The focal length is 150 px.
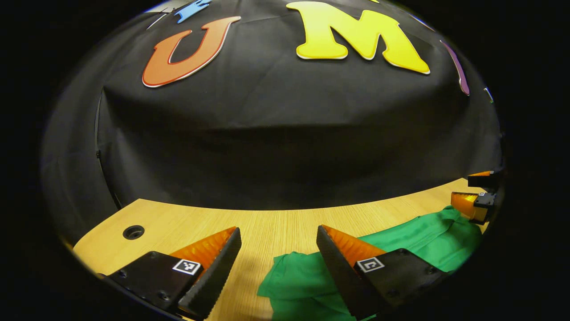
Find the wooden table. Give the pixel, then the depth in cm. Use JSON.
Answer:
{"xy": [276, 223], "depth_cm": 19.4}

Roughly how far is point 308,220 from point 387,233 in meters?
0.119

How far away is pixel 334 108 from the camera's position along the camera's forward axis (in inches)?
7.38

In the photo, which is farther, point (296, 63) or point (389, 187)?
point (389, 187)

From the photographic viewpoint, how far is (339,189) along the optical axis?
0.779 ft

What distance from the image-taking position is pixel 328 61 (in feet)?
0.535

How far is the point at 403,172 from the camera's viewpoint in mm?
218

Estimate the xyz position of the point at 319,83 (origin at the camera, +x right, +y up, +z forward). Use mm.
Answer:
(52, 133, 176)

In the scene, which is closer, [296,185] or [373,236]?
[373,236]

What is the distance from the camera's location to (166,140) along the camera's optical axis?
23.7 cm

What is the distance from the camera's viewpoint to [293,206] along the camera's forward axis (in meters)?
0.257

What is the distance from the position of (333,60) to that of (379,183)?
0.853 ft

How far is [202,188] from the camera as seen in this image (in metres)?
0.270

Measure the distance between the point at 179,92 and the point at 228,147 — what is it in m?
0.165

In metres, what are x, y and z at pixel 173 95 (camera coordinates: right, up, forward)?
(-0.216, 0.148, 0.185)

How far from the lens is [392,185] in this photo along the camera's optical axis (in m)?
0.229

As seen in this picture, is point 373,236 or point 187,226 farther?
point 187,226

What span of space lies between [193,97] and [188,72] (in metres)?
0.065
